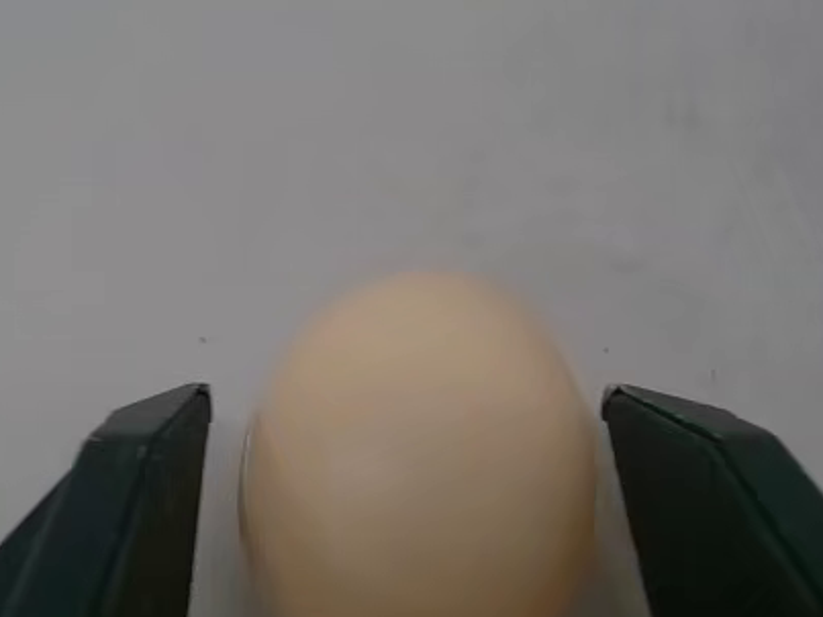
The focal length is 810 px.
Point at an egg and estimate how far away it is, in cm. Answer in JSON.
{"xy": [417, 503], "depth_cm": 7.8}
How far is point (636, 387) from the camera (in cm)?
11.2
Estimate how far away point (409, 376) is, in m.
0.085
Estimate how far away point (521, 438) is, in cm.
8.3
